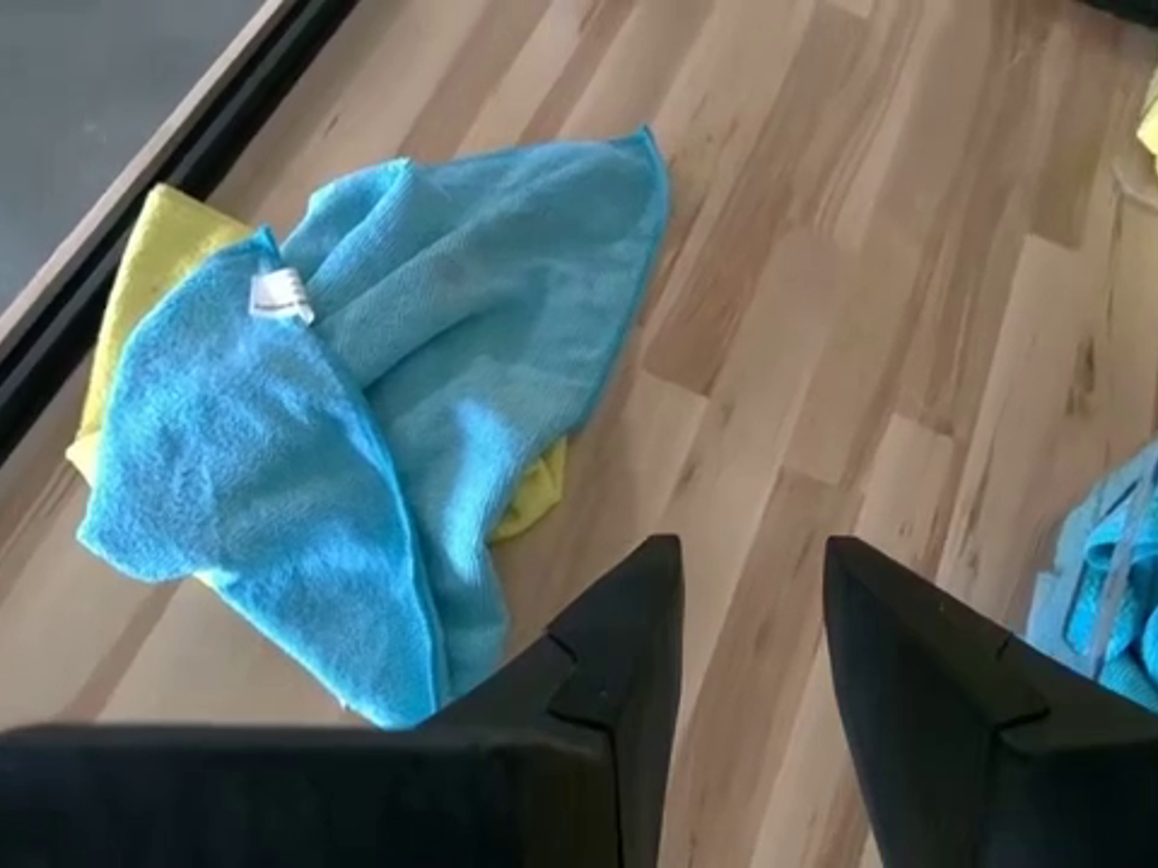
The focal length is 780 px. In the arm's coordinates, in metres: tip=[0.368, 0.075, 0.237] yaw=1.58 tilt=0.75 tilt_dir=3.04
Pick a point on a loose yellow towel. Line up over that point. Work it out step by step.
Loose yellow towel: at (143, 276)
Where the gripper would land: (663, 703)
Gap right in the image ≈ -0.236 m
Gap up in the image ≈ 0.176 m
Image right, in the arm's axes = (cos(yaw), sin(yaw)) = (cos(1.58), sin(1.58)) = (-0.009, 1.000)
Image up, in the arm's axes = (-sin(yaw), cos(yaw)) = (-1.000, -0.009)
Move = gap right · image right + gap up · image up = -0.236 · (-0.009, 1.000) + 0.176 · (-1.000, -0.009) = (-0.174, -0.238) m
Goal = tip + move = (0.368, 0.075) + (-0.174, -0.238) = (0.194, -0.163) m
Distance to move = √((-0.174)² + (-0.238)²) = 0.295 m
Lined up already (within 0.02 m)? 0.295 ≥ 0.02, so no
